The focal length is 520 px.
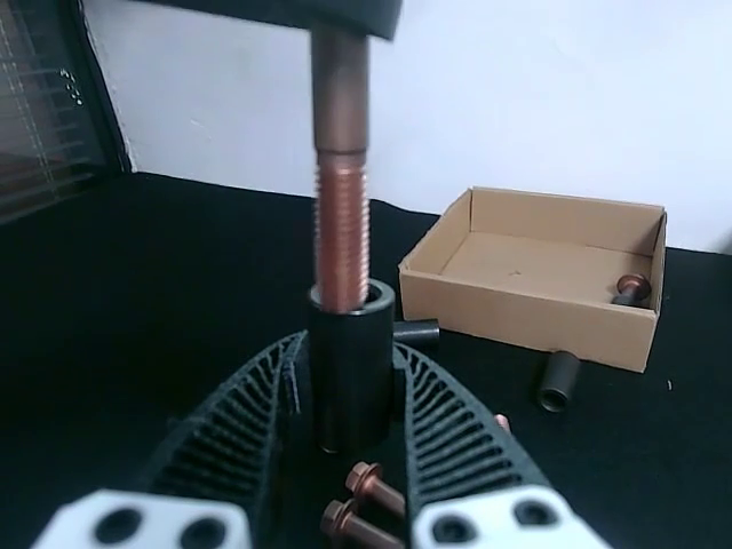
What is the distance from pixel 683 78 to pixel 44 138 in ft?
1.596

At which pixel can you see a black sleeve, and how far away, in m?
[352, 376], 0.109 m

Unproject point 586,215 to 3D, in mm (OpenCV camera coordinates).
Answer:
(129, -30, 298)

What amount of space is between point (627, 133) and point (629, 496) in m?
0.216

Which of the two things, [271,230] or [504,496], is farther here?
[271,230]

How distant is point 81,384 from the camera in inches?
10.23

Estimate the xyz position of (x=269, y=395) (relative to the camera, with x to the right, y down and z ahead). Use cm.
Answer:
(-1.8, 2.5, 10.2)

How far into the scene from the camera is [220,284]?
33.4 centimetres

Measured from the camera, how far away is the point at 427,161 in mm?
375

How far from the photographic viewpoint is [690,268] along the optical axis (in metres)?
0.301

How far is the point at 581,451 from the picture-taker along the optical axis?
0.197 meters

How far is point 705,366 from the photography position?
22.8cm

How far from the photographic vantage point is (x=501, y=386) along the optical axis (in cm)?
23.3

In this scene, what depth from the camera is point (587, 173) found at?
0.329 metres

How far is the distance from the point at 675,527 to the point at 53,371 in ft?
0.931

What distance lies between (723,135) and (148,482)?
33.1cm

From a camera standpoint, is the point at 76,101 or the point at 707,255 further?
the point at 76,101

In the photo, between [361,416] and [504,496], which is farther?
[361,416]
